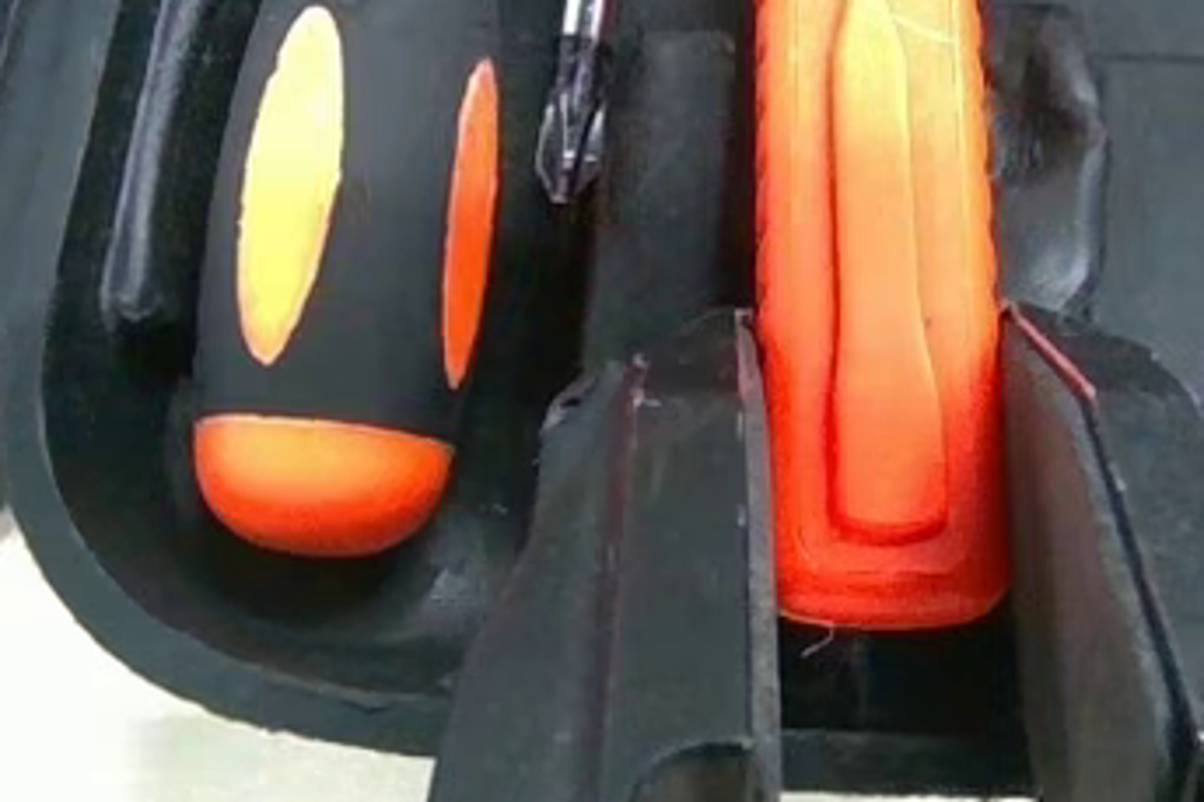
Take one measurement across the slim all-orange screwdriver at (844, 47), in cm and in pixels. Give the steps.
Actual size ≈ 1.7 cm
Endpoints: (752, 51), (983, 43)
Size in pixels = √((983 − 752)² + (51 − 43)²) = 231 px
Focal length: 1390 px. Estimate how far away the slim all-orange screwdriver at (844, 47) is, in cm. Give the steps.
Depth = focal length × actual size ÷ size in pixels = 1390 × 1.7 ÷ 231 = 10.2 cm
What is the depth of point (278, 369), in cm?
10.9
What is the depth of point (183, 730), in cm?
11.9
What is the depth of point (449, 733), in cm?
6.1
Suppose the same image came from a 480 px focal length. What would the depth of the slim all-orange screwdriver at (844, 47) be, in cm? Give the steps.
Depth = focal length × actual size ÷ size in pixels = 480 × 1.7 ÷ 231 = 3.5 cm
